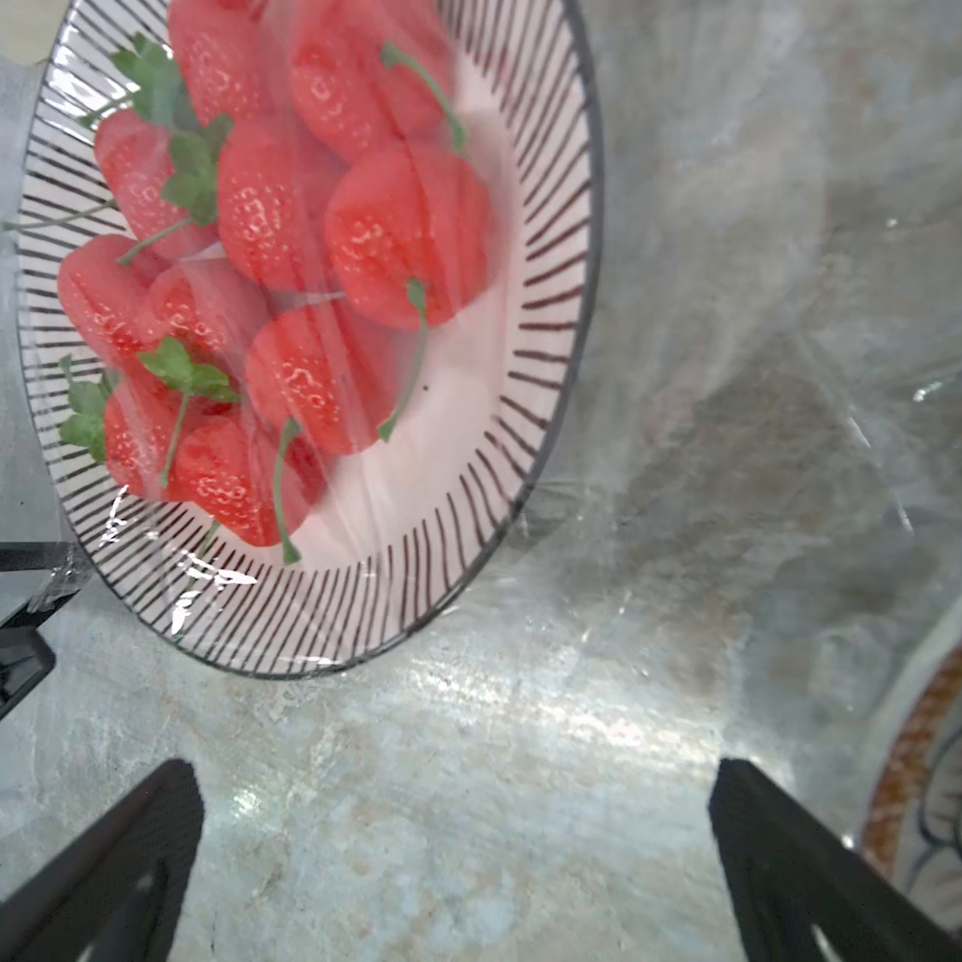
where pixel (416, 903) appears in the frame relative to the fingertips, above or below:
Below
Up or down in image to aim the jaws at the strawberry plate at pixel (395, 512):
Up
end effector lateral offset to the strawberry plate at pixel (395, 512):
Left by 2.2 cm
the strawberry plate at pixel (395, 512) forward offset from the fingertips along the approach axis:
7.1 cm
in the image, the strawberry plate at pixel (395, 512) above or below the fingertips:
Above
